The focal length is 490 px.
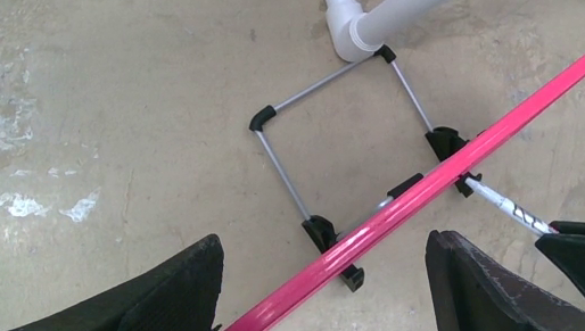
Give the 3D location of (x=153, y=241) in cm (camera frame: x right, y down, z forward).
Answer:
(-10.5, 5.9, 39.5)

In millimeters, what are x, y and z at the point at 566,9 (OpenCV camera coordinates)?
(323, -185, 534)

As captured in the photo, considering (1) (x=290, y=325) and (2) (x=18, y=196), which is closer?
(2) (x=18, y=196)

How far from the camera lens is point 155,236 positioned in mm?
396

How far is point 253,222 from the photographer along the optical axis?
41.7 cm

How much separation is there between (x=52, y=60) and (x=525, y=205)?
0.456m

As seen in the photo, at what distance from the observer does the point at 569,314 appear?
0.081 meters

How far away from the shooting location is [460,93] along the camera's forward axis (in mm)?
484

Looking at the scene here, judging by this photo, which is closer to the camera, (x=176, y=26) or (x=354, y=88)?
(x=176, y=26)

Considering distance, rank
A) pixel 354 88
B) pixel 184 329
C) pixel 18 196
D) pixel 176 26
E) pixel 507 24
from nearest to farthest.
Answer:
pixel 184 329 < pixel 18 196 < pixel 176 26 < pixel 354 88 < pixel 507 24

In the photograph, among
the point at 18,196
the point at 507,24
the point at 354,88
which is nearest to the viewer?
the point at 18,196

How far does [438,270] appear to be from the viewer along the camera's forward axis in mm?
140

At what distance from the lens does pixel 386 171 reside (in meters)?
0.454

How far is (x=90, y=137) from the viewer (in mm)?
388

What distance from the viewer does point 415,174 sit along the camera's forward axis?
0.459 m

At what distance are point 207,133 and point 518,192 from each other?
325 millimetres

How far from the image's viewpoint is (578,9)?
21.25 inches

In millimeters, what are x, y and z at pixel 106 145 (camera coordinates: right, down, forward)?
(-138, -16, 391)

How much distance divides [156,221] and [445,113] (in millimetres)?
287

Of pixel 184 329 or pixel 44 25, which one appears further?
pixel 44 25

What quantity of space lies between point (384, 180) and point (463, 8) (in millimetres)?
206

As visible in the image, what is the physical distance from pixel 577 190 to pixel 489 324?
51.1 centimetres

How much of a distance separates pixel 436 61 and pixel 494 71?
2.89 inches
